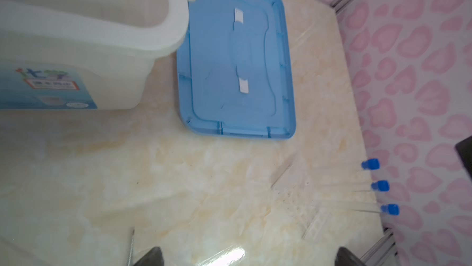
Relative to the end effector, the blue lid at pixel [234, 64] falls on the left.
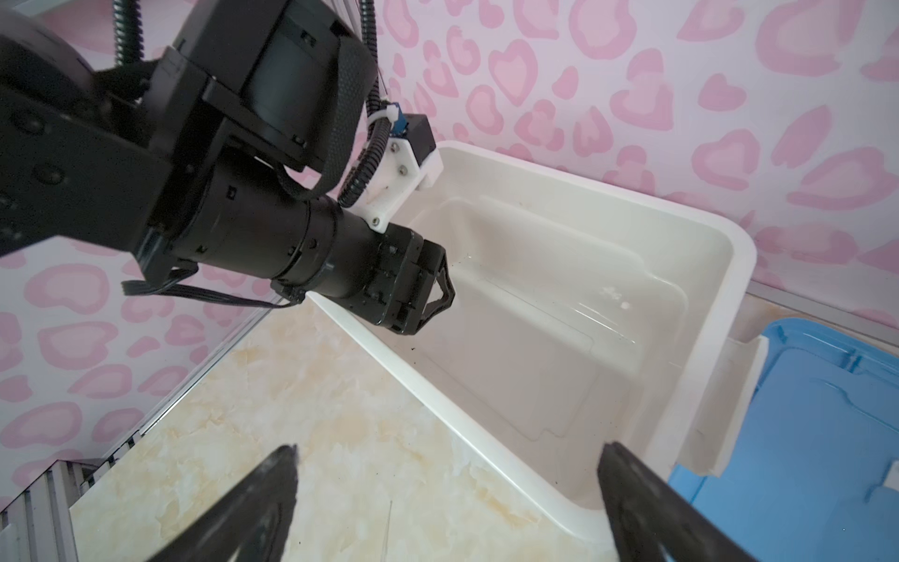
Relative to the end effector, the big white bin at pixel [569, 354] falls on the right.
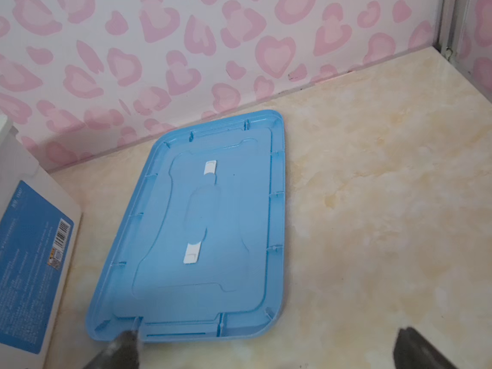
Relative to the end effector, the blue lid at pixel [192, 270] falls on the left.
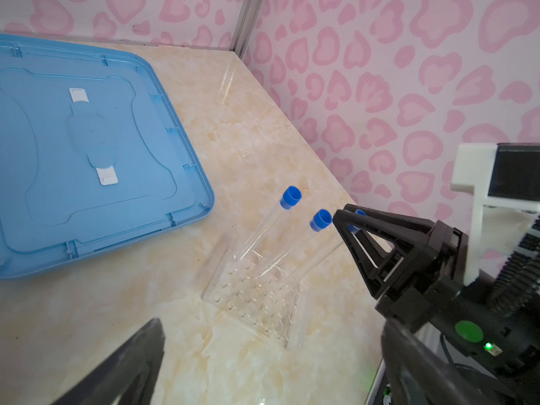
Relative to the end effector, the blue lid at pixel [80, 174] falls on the left.
